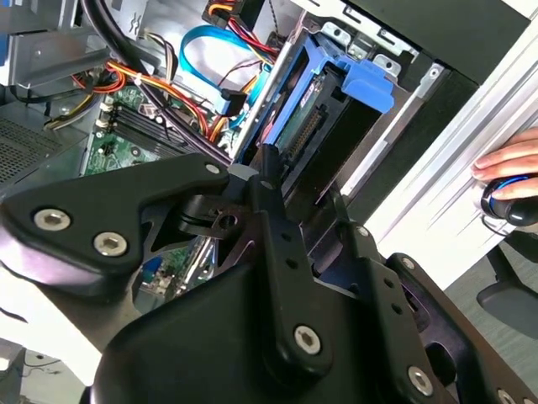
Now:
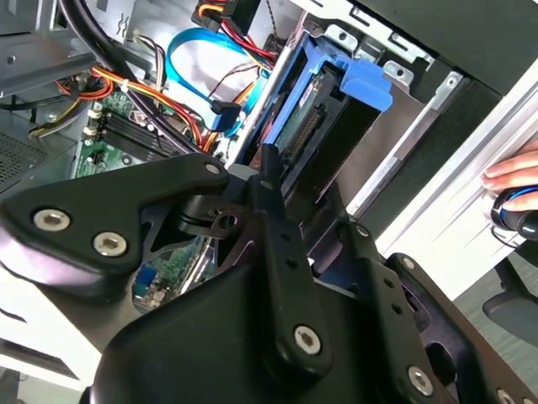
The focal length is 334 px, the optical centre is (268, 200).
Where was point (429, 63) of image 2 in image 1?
[414, 56]
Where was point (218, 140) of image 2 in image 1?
[223, 131]
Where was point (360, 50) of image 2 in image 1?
[353, 44]
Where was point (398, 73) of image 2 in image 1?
[387, 65]
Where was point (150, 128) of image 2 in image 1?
[159, 120]
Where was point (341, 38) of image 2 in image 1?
[336, 34]
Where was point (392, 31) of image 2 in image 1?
[380, 27]
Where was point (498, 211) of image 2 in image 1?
[487, 200]
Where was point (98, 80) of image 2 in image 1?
[110, 75]
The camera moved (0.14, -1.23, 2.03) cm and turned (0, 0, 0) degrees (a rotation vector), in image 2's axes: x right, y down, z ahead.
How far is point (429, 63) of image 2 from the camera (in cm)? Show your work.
Match in image 1: (414, 56)
Lens distortion: small
Without the rotation = (414, 56) rotated by (0, 0, 0) degrees = (414, 56)
Parallax in x = 414 - 429 = -15 px
Pixels from centre = 414 - 268 = 146 px
Depth = (focal length · move right - pixels from centre · move ahead) / parallax = (334 · 0.14 - 146 · 2.03) / (-15) = (46.76 - 296.38) / (-15) = -249.62 / (-15) = 16.6 cm
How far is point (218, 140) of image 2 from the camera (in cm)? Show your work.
Match in image 1: (223, 131)
Lens distortion: small
Without the rotation = (223, 131) rotated by (0, 0, 0) degrees = (223, 131)
Parallax in y = 131 - 140 = -9 px, too small to triangulate
Depth ≈ 29.5 cm
